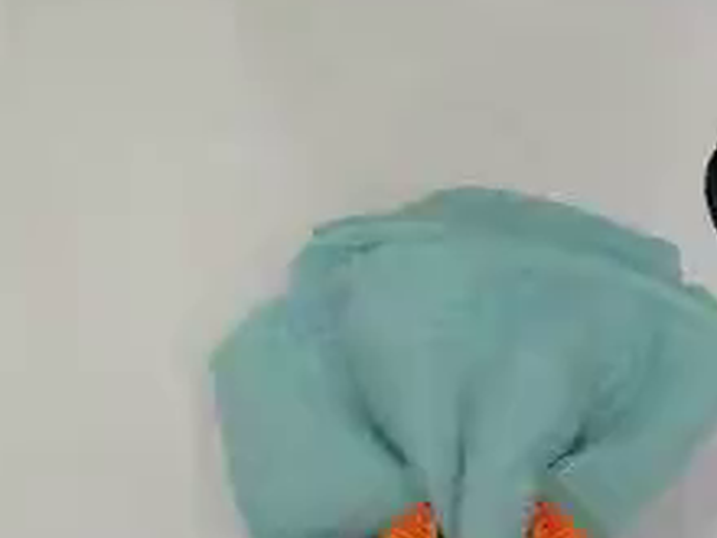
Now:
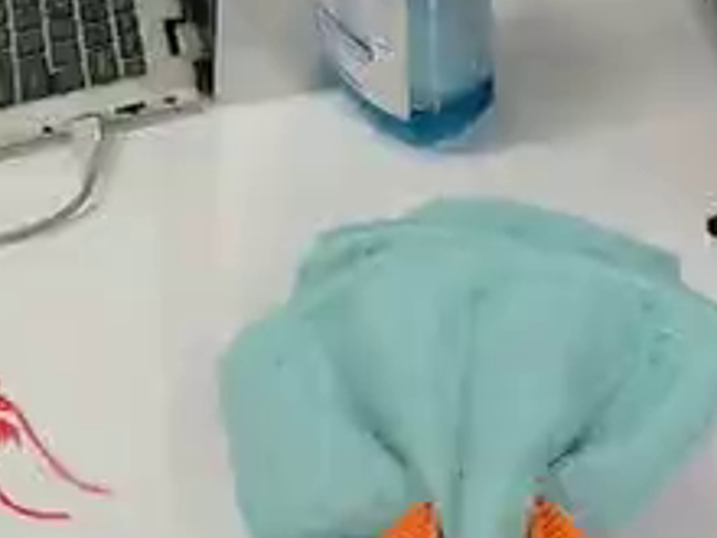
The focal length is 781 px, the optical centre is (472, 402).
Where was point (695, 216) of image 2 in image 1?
out of view
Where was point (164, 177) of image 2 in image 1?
out of view
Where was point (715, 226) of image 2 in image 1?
out of view
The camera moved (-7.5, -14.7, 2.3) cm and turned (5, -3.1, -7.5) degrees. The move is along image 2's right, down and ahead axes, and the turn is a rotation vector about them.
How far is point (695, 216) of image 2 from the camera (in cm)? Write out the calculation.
Same point in image 1: out of view, so can't triangulate
Depth by eye ≈ 38.9 cm
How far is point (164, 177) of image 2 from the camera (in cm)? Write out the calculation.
Same point in image 1: out of view, so can't triangulate
Depth by eye ≈ 40.0 cm
